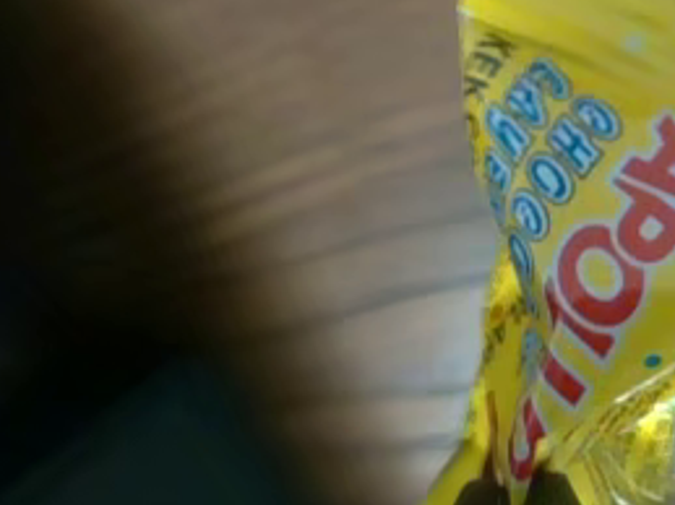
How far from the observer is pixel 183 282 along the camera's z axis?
21.5 cm

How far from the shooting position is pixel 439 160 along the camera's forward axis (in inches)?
6.56

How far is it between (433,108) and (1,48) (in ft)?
0.361

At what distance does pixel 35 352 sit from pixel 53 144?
0.064 m

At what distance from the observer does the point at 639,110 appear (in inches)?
3.27

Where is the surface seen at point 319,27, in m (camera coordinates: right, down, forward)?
(-0.003, -0.044, 0.168)

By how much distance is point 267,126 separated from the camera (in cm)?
18.4

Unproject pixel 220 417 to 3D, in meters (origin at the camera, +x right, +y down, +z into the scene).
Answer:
(-0.027, 0.040, 0.214)

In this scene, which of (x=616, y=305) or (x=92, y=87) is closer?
(x=616, y=305)

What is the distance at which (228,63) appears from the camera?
0.599 feet

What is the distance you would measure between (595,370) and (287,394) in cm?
13.4

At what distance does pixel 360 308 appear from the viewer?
19.1cm

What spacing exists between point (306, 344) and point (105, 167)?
63 millimetres

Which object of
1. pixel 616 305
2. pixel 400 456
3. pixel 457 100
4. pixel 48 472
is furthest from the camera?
pixel 400 456

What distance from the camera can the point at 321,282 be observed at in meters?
0.194

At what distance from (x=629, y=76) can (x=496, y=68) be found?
14 mm

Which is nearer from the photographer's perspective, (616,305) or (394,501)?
(616,305)

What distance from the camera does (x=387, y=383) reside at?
0.196 m

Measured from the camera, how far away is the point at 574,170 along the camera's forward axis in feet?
0.281

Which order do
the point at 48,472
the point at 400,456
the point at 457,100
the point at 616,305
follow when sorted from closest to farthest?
the point at 616,305 < the point at 457,100 < the point at 48,472 < the point at 400,456

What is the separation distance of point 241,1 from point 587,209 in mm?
110

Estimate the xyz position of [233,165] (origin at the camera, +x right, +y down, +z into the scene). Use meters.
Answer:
(-0.022, -0.019, 0.193)

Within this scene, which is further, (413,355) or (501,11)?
(413,355)
